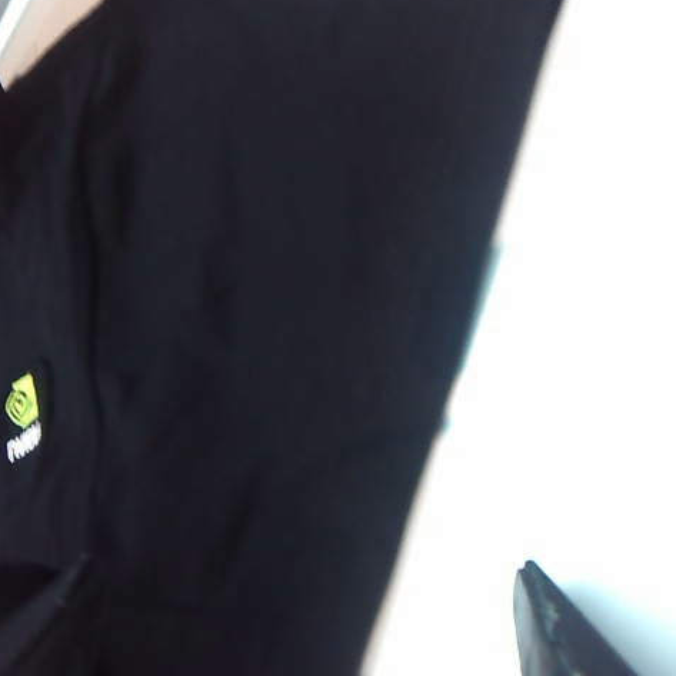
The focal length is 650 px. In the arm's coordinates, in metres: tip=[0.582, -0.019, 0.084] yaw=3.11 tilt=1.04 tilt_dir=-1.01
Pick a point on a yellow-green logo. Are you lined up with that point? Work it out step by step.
Yellow-green logo: at (25, 405)
Where the gripper would land if lowered vertically: (458, 568)
Error right in the image: about -0.219 m
Error up in the image: about 0.047 m
Image right, in the arm's axes = (cos(yaw), sin(yaw)) = (cos(3.11), sin(3.11)) = (-1.000, 0.032)
Image up, in the arm's axes = (-sin(yaw), cos(yaw)) = (-0.032, -1.000)
Move = error right * image right + error up * image up = -0.219 * (-1.000, 0.032) + 0.047 * (-0.032, -1.000) = (0.217, -0.054) m
Goal = tip + move = (0.582, -0.019) + (0.217, -0.054) = (0.799, -0.073) m
Length of the move = sqrt(0.217^2 + (-0.054)^2) = 0.224 m
Lined up (within 0.02 m)? 0.224 >= 0.02, so no
